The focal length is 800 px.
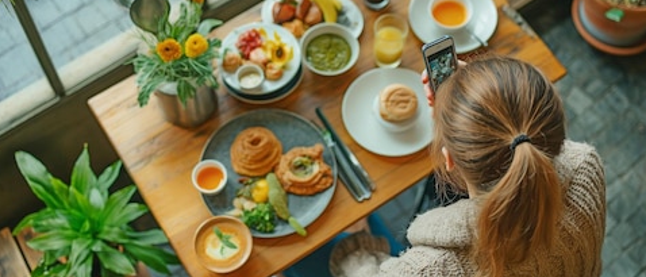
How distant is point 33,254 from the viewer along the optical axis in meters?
2.65

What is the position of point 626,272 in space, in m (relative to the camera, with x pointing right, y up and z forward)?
(1.16, -0.51, 3.04)

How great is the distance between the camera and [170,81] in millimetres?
2101

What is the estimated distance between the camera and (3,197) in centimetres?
288

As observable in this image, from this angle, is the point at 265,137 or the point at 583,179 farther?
the point at 265,137

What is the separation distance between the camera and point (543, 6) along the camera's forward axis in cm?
353

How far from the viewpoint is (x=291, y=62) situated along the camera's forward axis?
7.66ft

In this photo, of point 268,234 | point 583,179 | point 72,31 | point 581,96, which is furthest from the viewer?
point 581,96

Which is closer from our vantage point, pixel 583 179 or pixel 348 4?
pixel 583 179

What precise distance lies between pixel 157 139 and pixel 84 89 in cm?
52

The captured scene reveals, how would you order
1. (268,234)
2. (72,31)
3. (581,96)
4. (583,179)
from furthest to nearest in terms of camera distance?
(581,96) → (72,31) → (268,234) → (583,179)

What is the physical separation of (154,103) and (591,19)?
1961mm

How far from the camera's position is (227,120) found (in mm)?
2309

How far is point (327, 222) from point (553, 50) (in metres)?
1.72

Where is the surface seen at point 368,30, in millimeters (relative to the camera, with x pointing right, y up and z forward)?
(139, 331, 2457)

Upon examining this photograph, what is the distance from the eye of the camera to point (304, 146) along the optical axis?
2288 millimetres

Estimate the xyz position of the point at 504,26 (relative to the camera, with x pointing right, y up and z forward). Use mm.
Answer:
(564, 348, 2473)

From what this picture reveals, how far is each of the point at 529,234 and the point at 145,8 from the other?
3.61ft

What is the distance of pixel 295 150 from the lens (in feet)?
7.37

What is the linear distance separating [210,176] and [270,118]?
0.80ft

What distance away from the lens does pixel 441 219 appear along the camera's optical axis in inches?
70.4

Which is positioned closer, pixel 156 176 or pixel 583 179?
pixel 583 179

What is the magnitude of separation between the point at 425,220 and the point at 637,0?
179 centimetres
